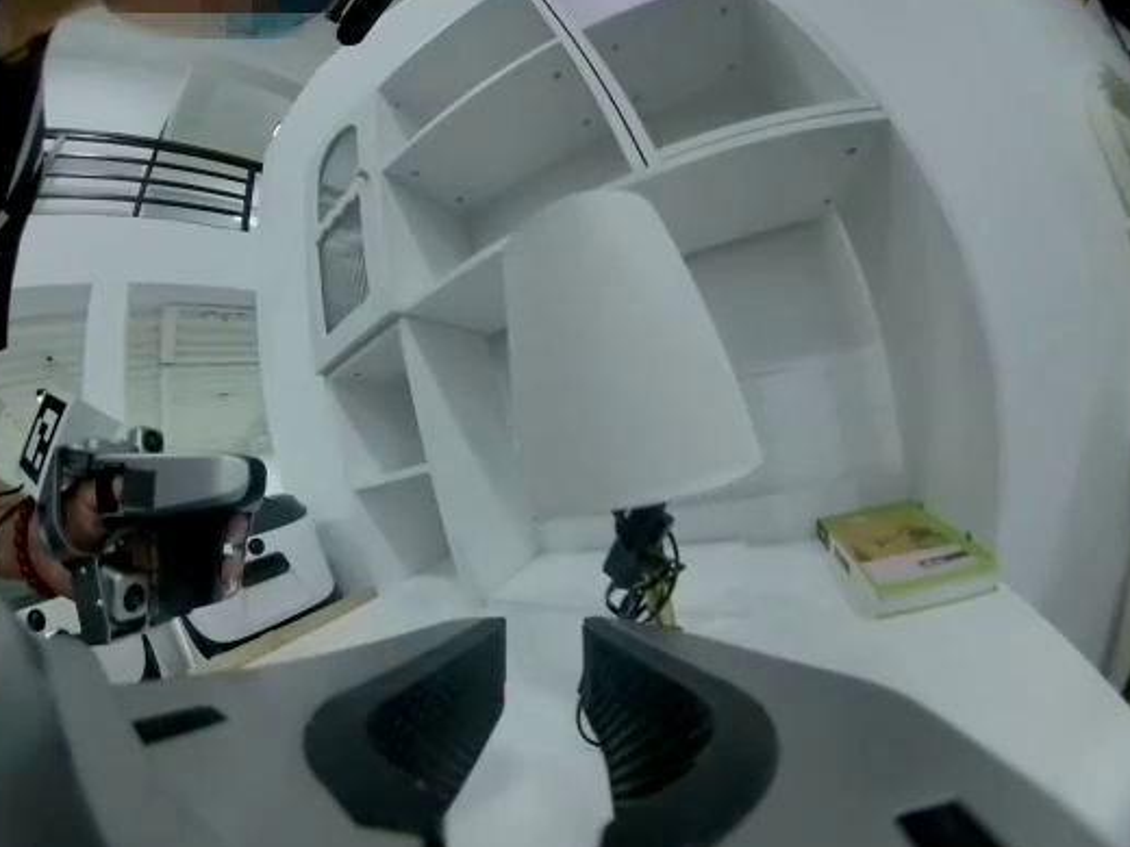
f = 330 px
Planning a pinch grasp: is the shade narrower than the 0.057 m finger gap? Reply YES or NO. Answer: NO.
